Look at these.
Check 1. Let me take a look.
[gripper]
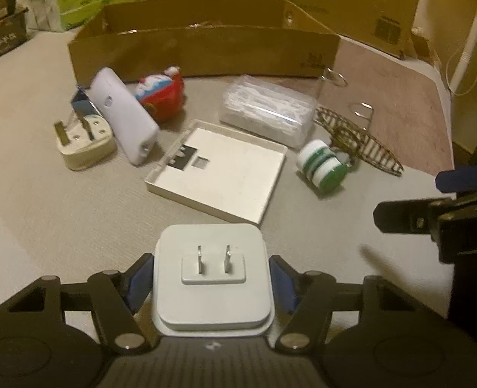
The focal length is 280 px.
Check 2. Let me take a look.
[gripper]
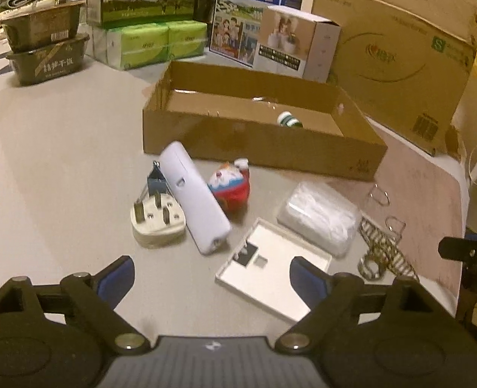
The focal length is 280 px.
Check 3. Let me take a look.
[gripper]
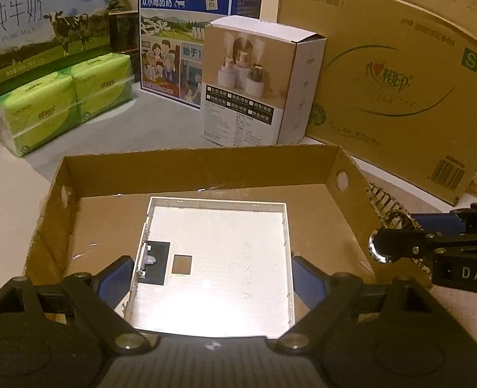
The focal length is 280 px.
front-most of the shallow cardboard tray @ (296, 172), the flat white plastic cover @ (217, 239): The flat white plastic cover.
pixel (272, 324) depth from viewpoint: 13.2 cm.
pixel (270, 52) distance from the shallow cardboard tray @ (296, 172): 15.4 cm.
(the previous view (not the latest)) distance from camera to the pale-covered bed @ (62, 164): 31.0 cm.
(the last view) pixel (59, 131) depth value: 39.4 cm.
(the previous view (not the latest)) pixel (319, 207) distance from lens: 29.9 cm.
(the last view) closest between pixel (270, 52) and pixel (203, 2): Pixel (270, 52).
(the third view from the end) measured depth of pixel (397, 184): 23.7 cm.
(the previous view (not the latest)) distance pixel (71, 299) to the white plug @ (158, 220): 18.3 cm.
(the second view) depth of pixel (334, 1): 51.5 cm.
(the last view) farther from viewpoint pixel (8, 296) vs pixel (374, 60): Pixel (374, 60).
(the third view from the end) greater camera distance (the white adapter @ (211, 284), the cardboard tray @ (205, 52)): The cardboard tray.
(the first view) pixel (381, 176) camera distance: 24.2 cm.
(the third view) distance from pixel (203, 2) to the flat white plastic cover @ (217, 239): 40.3 cm.
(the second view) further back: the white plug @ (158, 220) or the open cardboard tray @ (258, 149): The open cardboard tray.
